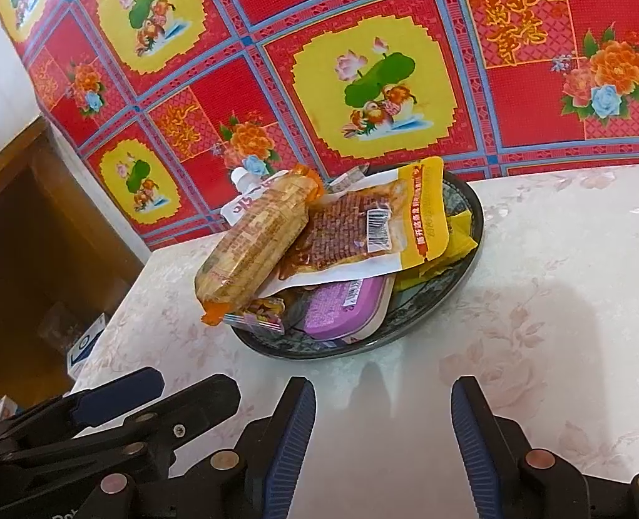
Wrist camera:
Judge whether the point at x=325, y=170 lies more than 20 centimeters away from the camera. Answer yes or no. Yes.
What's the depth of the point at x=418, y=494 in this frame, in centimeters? 13 centimeters.
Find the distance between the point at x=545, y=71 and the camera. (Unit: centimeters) 20 centimeters.
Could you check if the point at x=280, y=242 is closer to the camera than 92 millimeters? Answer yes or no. No.
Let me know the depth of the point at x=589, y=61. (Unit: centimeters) 18 centimeters.
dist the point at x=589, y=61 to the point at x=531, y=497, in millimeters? 255 millimeters.
